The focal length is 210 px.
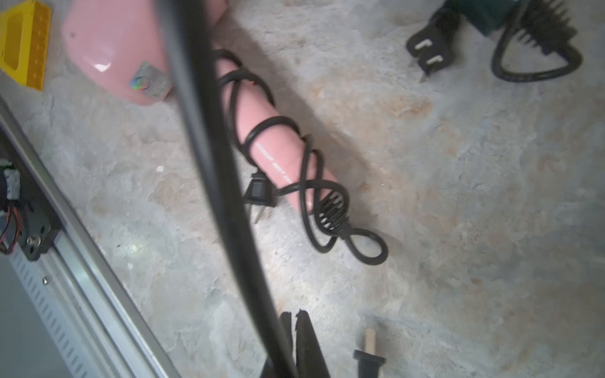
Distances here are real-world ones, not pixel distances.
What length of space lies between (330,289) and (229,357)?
0.121 meters

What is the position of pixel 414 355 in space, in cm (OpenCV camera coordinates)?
(9.0, 10.7, 15.6)

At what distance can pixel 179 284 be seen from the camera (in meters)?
0.220

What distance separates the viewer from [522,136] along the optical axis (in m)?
0.135

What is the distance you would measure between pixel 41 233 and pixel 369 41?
421 mm

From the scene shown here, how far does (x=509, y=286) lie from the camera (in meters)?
0.139

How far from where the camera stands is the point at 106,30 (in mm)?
150

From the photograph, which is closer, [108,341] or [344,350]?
[344,350]

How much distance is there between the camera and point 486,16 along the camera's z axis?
11.4 cm

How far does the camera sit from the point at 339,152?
0.554 ft

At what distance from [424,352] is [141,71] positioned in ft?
0.963

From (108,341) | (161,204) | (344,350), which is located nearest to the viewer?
(344,350)

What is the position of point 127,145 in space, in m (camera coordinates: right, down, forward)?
(-0.186, -0.058, 0.238)

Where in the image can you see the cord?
[209,131]

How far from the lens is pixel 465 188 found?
144 millimetres

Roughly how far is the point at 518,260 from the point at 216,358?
0.258 meters

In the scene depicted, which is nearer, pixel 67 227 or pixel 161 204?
pixel 161 204

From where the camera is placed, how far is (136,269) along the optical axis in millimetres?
239
